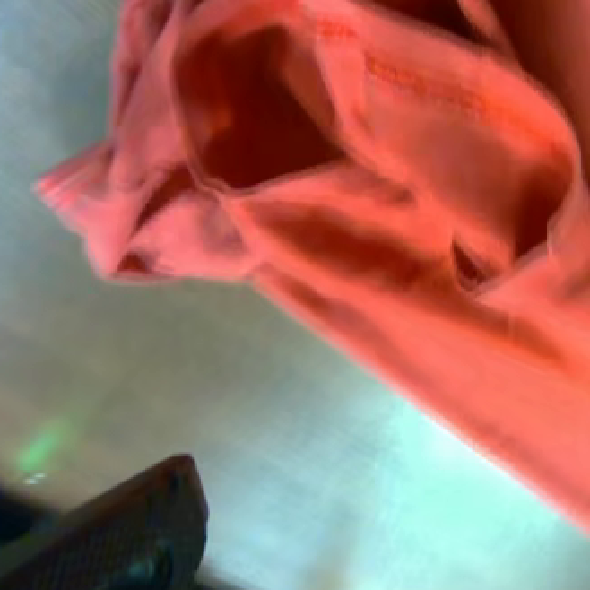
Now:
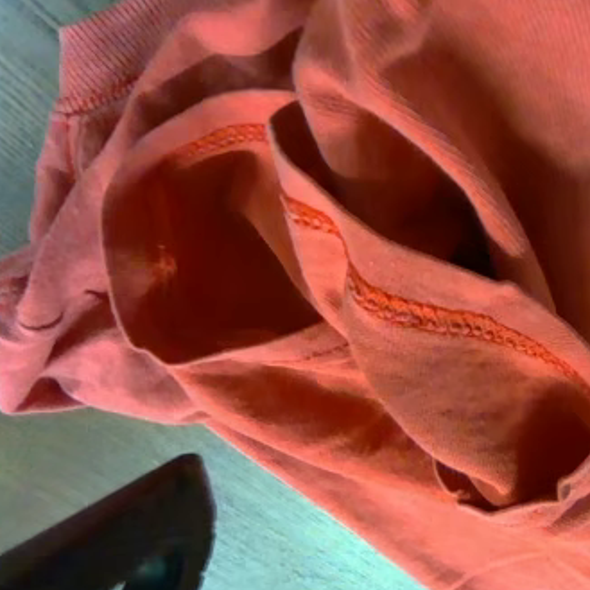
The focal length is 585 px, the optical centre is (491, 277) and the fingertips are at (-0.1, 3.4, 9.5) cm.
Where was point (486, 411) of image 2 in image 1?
[484, 183]
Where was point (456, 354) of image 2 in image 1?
[454, 127]
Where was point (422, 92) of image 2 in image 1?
out of view
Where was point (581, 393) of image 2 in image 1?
[556, 148]
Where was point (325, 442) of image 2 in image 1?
[366, 275]
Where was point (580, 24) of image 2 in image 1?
out of view
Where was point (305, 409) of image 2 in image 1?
[346, 248]
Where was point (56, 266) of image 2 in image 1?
[136, 134]
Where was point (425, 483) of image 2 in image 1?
[452, 313]
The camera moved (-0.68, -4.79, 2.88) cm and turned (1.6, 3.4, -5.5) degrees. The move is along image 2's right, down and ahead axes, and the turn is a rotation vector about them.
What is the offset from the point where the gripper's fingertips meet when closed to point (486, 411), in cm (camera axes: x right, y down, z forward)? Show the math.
In image 1: (484, 183)
Lens distortion: small
Corrected for the turn = (484, 183) rotated by (-1.6, -3.4, 5.5) degrees = (458, 198)
Parallax in y = 198 − 411 = -213 px
Pixels from centre = 198 − 277 = -79 px
Depth = (focal length × move down − pixels from centre × move ahead) ÷ parallax = (585 × (-4.79) − (-79) × 2.88) ÷ (-213) = (-2802.15 − (-227.52)) ÷ (-213) = -2574.63 ÷ (-213) = 12.1 cm
Right of the camera = (x − centre x) × depth ÷ focal length = (486 − 491) × 12.1 ÷ 585 = -0.1 cm
Down from the camera = (y − centre y) × depth ÷ focal length = (411 − 277) × 12.1 ÷ 585 = 2.8 cm
From the fingertips = (right, down, depth) − fingertips = (-0.1, 2.8, 12.1) − (-0.1, 3.4, 9.5) = (0.0, -0.6, 2.6) cm
Is that point where the fingertips would close? no
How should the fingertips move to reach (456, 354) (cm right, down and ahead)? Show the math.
In image 1: (454, 127)
Lens distortion: small
Corrected for the turn = (454, 127) rotated by (-1.6, -3.4, 5.5) degrees = (433, 139)
Parallax in y = 139 − 354 = -215 px
Pixels from centre = 139 − 277 = -138 px
Depth = (focal length × move down − pixels from centre × move ahead) ÷ parallax = (585 × (-4.79) − (-138) × 2.88) ÷ (-215) = (-2802.15 − (-397.44)) ÷ (-215) = -2404.71 ÷ (-215) = 11.2 cm
Right of the camera = (x − centre x) × depth ÷ focal length = (456 − 491) × 11.2 ÷ 585 = -0.7 cm
Down from the camera = (y − centre y) × depth ÷ focal length = (354 − 277) × 11.2 ÷ 585 = 1.5 cm
From the fingertips = (right, down, depth) − fingertips = (-0.7, 1.5, 11.2) − (-0.1, 3.4, 9.5) = (-0.6, -1.9, 1.7) cm
Is that point where the fingertips would close? no
